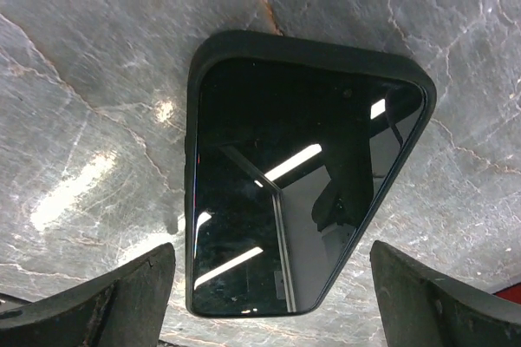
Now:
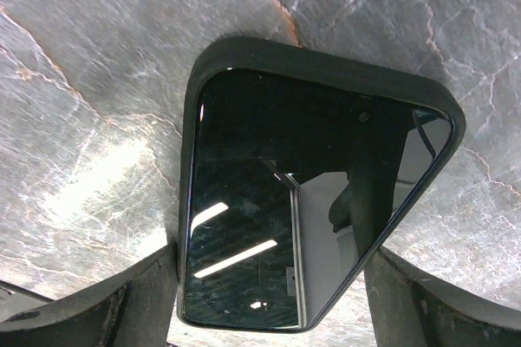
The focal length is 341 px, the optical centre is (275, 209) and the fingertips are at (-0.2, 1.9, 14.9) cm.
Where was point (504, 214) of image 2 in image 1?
[469, 179]
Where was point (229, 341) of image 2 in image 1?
[224, 333]
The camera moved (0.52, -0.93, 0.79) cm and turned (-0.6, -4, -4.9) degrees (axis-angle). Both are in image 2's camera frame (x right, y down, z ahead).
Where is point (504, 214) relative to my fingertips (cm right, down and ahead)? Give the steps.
Same point in image 1: (469, 179)
Lens distortion: small
With the camera's turn undone = (469, 179) rotated by (0.6, 4, 4.9) degrees = (504, 192)
Shift in y = 192 − 214 = -22 px
Pixels from centre = 192 − 209 = -17 px
Depth = (focal length × move down − pixels from centre × move ahead) ÷ shift = (341 × (-0.93) − (-17) × 0.79) ÷ (-22) = (-317.13 − (-13.43)) ÷ (-22) = -303.7 ÷ (-22) = 13.8 cm
Right of the camera = (x − centre x) × depth ÷ focal length = (504 − 275) × 13.8 ÷ 341 = 9.3 cm
Down from the camera = (y − centre y) × depth ÷ focal length = (214 − 209) × 13.8 ÷ 341 = 0.2 cm
From the fingertips = (right, down, depth) − fingertips = (9.3, 0.2, 13.8) − (-0.2, 1.9, 14.9) = (9.5, -1.7, -1.1) cm
Would closing now pinch that exact spot? no
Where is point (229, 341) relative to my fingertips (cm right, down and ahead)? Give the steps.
Same point in image 1: (224, 333)
Lens distortion: small
With the camera's turn undone = (224, 333) rotated by (0.6, 4, 4.9) degrees = (238, 324)
Shift in y = 324 − 341 = -17 px
Pixels from centre = 324 − 209 = 115 px
Depth = (focal length × move down − pixels from centre × move ahead) ÷ shift = (341 × (-0.93) − 115 × 0.79) ÷ (-17) = (-317.13 − 90.85) ÷ (-17) = -407.98 ÷ (-17) = 24.0 cm
Right of the camera = (x − centre x) × depth ÷ focal length = (229 − 275) × 24.0 ÷ 341 = -3.2 cm
Down from the camera = (y − centre y) × depth ÷ focal length = (341 − 209) × 24.0 ÷ 341 = 9.3 cm
From the fingertips = (right, down, depth) − fingertips = (-3.2, 9.3, 24.0) − (-0.2, 1.9, 14.9) = (-3.0, 7.4, 9.1) cm
Would closing now pinch that exact spot? no
